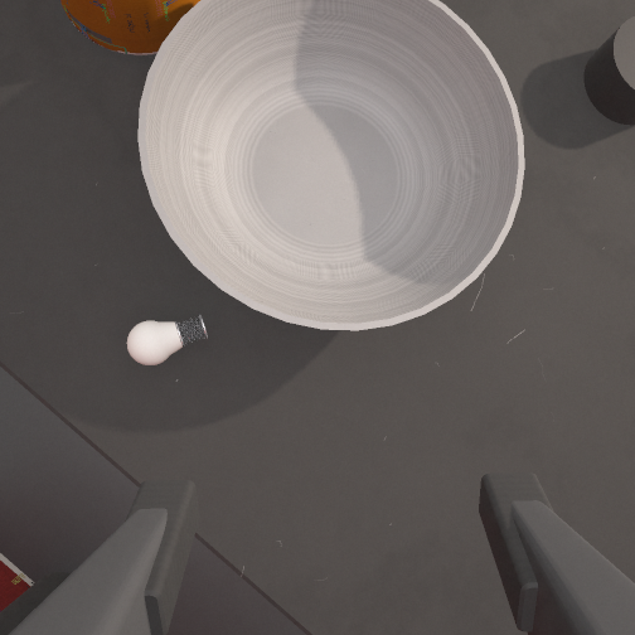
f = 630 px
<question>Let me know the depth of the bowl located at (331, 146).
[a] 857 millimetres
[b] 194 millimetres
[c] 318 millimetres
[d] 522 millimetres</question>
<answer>c</answer>
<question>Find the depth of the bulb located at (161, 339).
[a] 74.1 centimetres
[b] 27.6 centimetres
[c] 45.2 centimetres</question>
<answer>b</answer>
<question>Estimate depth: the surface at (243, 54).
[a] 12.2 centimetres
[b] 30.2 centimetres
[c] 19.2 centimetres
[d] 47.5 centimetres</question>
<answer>b</answer>
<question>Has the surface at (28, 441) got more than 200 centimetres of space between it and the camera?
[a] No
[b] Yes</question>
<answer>a</answer>
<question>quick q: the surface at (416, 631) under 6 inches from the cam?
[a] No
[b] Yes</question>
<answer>a</answer>
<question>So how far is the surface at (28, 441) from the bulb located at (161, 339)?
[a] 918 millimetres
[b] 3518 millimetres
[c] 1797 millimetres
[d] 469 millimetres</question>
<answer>a</answer>
